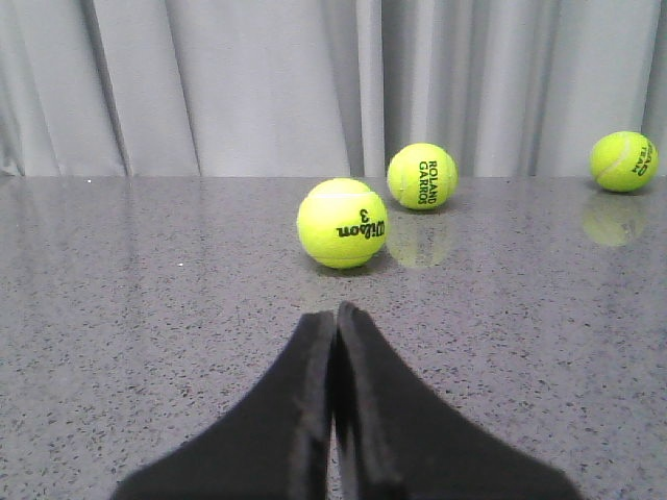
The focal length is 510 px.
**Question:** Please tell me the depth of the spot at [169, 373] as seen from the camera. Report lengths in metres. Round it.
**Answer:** 0.28m

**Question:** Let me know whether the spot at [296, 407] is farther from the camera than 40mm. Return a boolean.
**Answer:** true

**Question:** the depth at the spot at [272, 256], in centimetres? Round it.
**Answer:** 42cm

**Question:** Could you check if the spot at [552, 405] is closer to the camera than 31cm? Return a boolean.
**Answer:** true

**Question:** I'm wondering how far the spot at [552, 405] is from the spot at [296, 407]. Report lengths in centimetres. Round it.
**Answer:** 21cm

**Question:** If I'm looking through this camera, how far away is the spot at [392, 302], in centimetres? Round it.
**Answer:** 34cm

